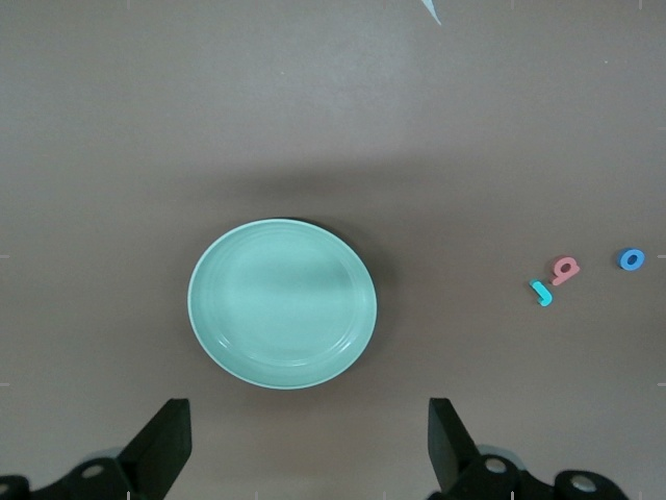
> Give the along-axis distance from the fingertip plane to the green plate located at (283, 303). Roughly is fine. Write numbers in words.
Twenty-eight centimetres.
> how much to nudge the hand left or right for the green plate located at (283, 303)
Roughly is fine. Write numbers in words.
Left: five centimetres.
